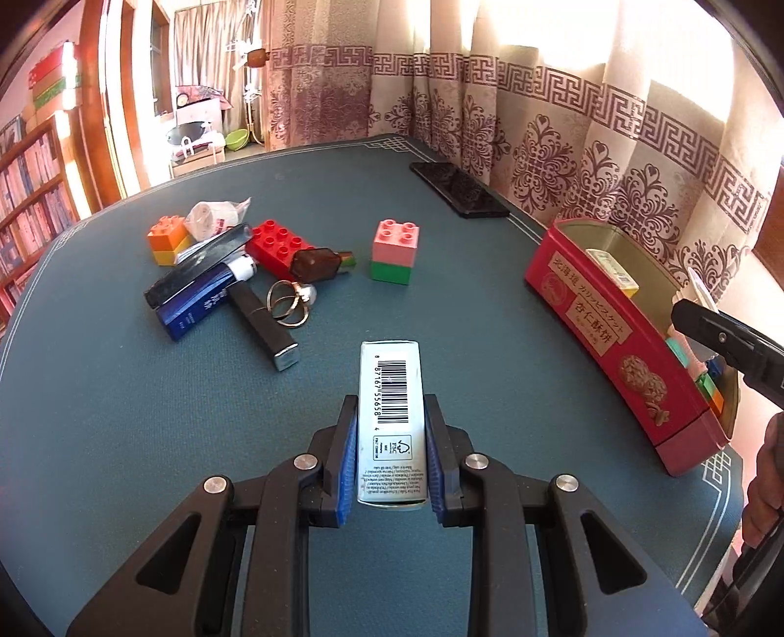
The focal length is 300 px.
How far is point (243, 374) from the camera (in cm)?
17.9
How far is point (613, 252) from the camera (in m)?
0.299
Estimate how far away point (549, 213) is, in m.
0.355
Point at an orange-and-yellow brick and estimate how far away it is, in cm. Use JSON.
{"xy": [167, 237], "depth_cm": 21.7}
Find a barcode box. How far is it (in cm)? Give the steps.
Location: (390, 445)
Endpoints: (358, 424), (424, 424)
Size in the image = 424 - 358 = 66 px
Physical size ≈ 2.3 cm
Depth = focal length · physical size / size in the image = 300 · 2.3 / 66 = 10.5 cm
